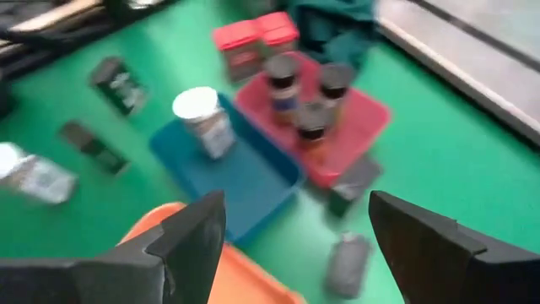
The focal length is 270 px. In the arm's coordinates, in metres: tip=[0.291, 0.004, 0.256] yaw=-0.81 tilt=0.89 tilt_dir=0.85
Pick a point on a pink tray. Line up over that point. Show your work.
Pink tray: pixel (364, 121)
Spot straight below the gripper: (305, 274)
Gap right in the image ≈ 0.096 m
Gap up in the image ≈ 0.198 m
Image right, in the arm's axes = (cos(yaw), sin(yaw)) = (cos(-0.81), sin(-0.81)) = (0.689, -0.724)
Image up, in the arm's axes = (-sin(yaw), cos(yaw)) = (0.724, 0.689)
Move = gap right × image right + gap up × image up = 0.096 × (0.689, -0.724) + 0.198 × (0.724, 0.689) = (0.209, 0.067) m
Goal = tip + move = (0.291, 0.004) + (0.209, 0.067) = (0.500, 0.071) m
Length of the move = √(0.209² + 0.067²) = 0.219 m
Already lined up (within 0.02 m)? 0.219 ≥ 0.02, so no
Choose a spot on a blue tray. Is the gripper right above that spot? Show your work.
Blue tray: pixel (257, 174)
Spot straight below the gripper: (305, 274)
Gap right in the image ≈ -0.061 m
Gap up in the image ≈ 0.134 m
Image right, in the arm's axes = (cos(yaw), sin(yaw)) = (cos(-0.81), sin(-0.81)) = (0.689, -0.724)
Image up, in the arm's axes = (-sin(yaw), cos(yaw)) = (0.724, 0.689)
Move = gap right × image right + gap up × image up = -0.061 × (0.689, -0.724) + 0.134 × (0.724, 0.689) = (0.055, 0.136) m
Goal = tip + move = (0.291, 0.004) + (0.055, 0.136) = (0.346, 0.140) m
Length of the move = √(0.055² + 0.136²) = 0.147 m
Lined up (within 0.02 m)? 0.147 ≥ 0.02, so no
